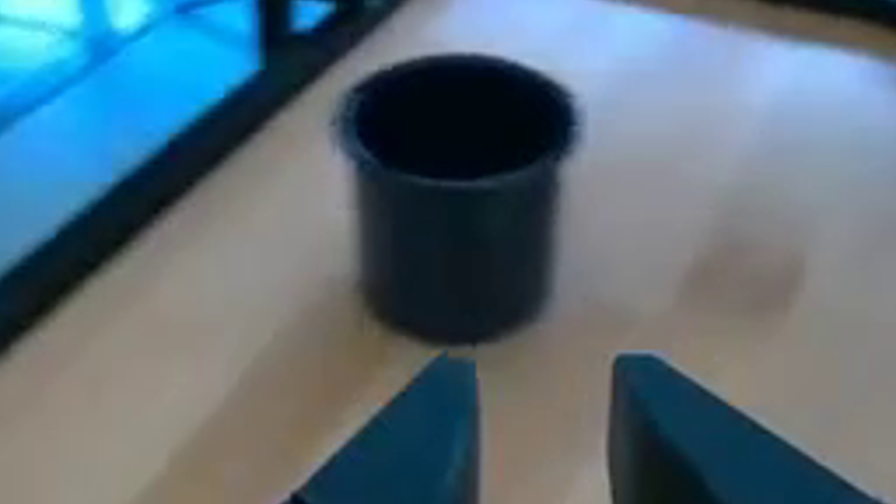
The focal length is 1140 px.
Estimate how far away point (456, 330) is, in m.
0.482
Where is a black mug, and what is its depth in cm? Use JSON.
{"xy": [456, 190], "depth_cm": 43.2}
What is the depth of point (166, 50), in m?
2.295
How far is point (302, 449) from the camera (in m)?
0.446
